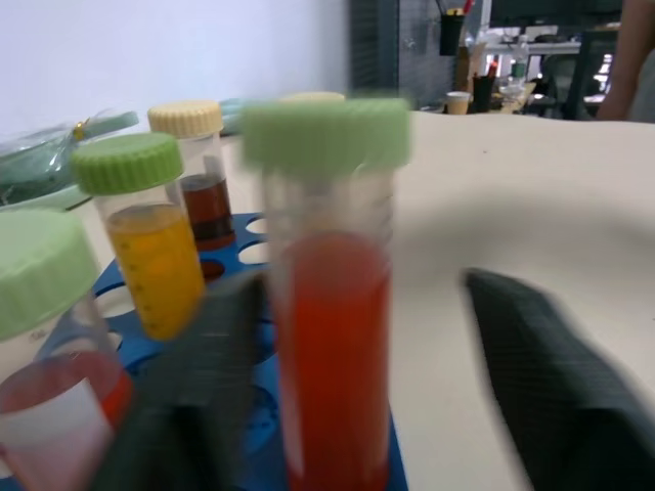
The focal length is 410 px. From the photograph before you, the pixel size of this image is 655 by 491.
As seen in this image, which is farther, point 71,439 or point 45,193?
point 45,193

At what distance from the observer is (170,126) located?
0.179 metres

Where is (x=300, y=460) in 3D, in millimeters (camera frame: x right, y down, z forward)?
(-6, 53, 100)

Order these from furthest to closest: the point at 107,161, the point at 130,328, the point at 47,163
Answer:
the point at 47,163 > the point at 130,328 > the point at 107,161

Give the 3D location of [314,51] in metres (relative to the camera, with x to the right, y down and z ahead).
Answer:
(-0.029, -0.507, 1.032)

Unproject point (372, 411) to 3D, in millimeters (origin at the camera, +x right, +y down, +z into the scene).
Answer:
(11, 39, 96)

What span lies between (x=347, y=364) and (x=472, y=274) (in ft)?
0.125

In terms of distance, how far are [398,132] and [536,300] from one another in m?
0.042

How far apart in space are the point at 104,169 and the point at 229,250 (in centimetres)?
9.7

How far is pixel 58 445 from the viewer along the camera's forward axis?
0.074 m

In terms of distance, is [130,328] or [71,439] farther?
[130,328]

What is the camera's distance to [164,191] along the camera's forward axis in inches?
4.98

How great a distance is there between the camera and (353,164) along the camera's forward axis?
0.235 ft

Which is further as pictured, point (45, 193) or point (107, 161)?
point (45, 193)

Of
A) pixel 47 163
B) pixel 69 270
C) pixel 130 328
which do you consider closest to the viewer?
pixel 69 270

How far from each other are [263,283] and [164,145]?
5.7 centimetres

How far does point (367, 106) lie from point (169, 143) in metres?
0.079

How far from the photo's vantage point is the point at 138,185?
121mm

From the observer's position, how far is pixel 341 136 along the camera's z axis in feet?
0.229

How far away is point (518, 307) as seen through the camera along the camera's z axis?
76 mm

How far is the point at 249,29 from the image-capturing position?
0.816m

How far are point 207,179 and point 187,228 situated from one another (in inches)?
2.29

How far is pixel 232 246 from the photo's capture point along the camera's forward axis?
0.214 meters
